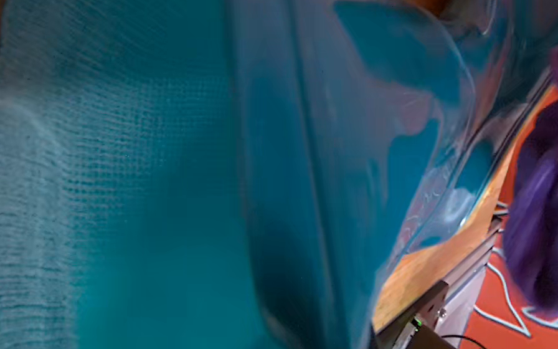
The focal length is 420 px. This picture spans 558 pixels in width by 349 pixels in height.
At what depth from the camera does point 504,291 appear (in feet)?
2.231

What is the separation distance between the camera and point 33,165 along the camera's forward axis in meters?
0.129

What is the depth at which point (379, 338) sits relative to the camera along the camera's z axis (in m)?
0.417

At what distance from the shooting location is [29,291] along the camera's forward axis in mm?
140

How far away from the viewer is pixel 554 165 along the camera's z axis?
0.653ft

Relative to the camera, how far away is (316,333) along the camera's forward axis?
80 millimetres

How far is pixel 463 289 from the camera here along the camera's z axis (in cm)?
60.1
